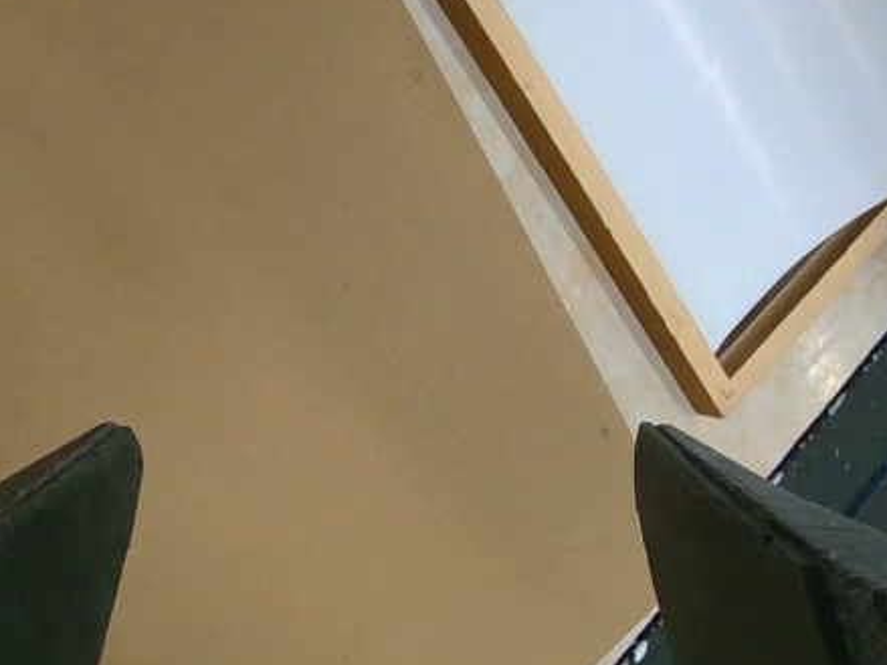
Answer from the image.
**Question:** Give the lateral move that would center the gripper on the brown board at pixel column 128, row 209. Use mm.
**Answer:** 100 millimeters to the left, approximately.

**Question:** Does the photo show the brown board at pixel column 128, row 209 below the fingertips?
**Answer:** No.

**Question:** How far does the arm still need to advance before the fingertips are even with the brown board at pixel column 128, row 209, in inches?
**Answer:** 6.9 inches forward.

